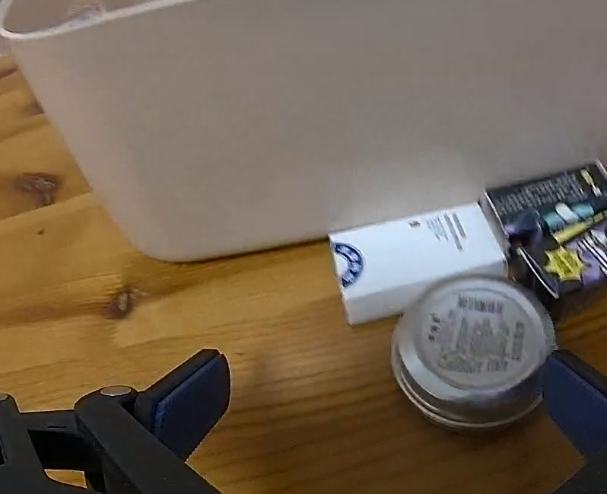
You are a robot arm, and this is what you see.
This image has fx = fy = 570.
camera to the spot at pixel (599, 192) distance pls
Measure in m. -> 0.193 meters
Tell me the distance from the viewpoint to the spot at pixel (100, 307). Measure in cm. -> 23.1 centimeters
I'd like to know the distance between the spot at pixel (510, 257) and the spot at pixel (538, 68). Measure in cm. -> 6.7 centimeters
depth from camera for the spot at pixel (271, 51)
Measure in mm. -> 147 millimeters
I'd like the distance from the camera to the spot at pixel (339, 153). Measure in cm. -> 18.2 centimeters
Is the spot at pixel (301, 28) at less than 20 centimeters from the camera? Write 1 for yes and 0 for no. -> 1
